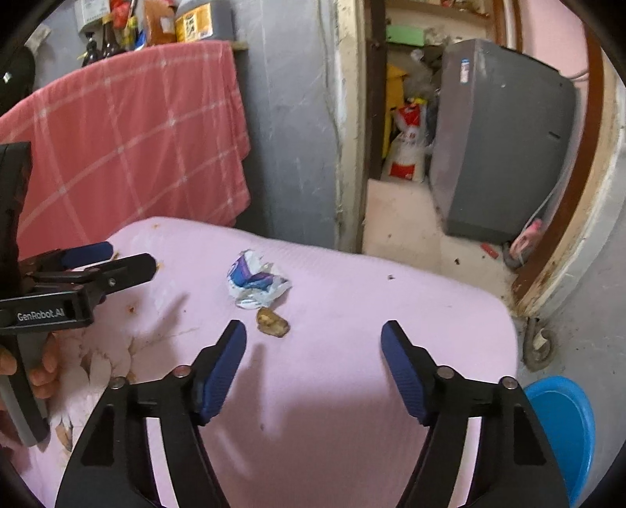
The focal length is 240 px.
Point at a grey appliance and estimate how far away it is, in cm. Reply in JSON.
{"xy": [500, 144], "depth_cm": 58.3}
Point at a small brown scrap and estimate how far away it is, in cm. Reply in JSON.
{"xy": [271, 322], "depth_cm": 14.0}
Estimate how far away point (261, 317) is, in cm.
14.1
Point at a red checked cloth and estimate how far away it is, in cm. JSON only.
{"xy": [129, 144], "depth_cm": 23.9}
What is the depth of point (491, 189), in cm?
71.6
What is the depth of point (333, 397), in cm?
11.0
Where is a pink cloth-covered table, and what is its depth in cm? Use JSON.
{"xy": [352, 296], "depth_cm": 16.0}
